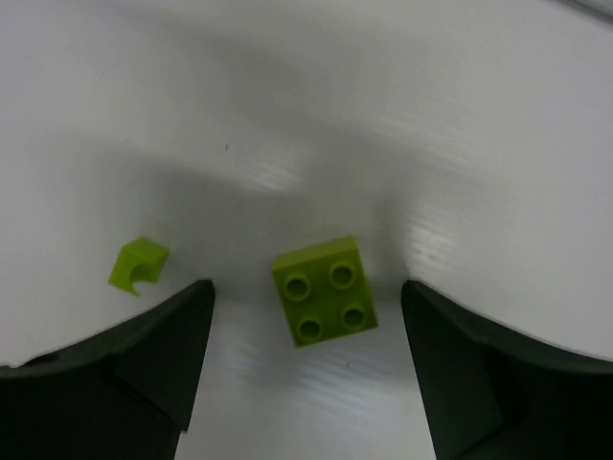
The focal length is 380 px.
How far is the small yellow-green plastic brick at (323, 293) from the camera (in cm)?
13.9
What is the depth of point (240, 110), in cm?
14.0
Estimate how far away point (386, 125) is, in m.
0.141
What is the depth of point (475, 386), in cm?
8.5
